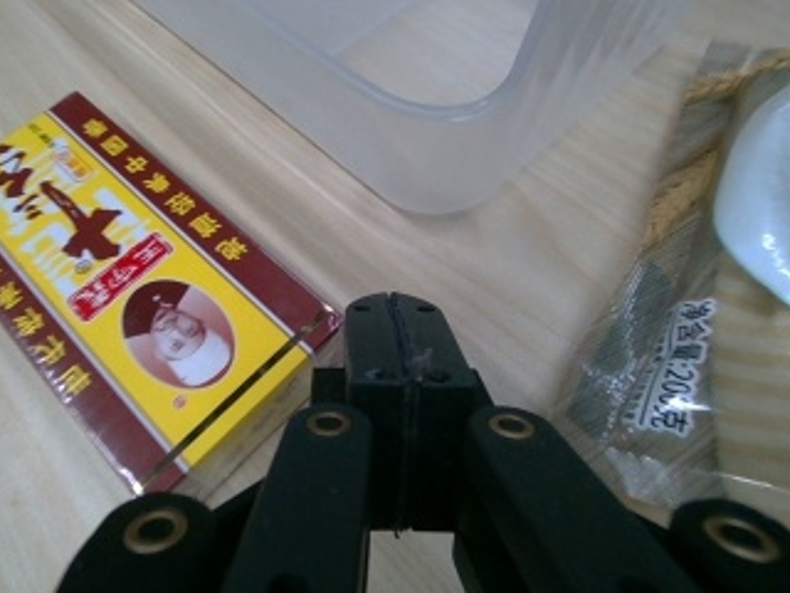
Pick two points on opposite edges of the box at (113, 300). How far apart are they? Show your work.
True size ≈ 5.8 cm
Edges: (34, 365), (220, 214)
Apparent size = sqrt((220 - 34)^2 + (365 - 214)^2) = 240 px
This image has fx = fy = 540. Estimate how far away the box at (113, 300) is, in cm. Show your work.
Depth = focal length * true size / apparent size = 540 * 5.8 / 240 = 13.1 cm
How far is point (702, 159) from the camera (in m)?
0.159
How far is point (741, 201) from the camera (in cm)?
12.9
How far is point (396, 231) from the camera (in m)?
0.164
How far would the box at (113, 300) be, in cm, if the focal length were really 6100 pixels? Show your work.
Depth = focal length * true size / apparent size = 6100 * 5.8 / 240 = 147.4 cm
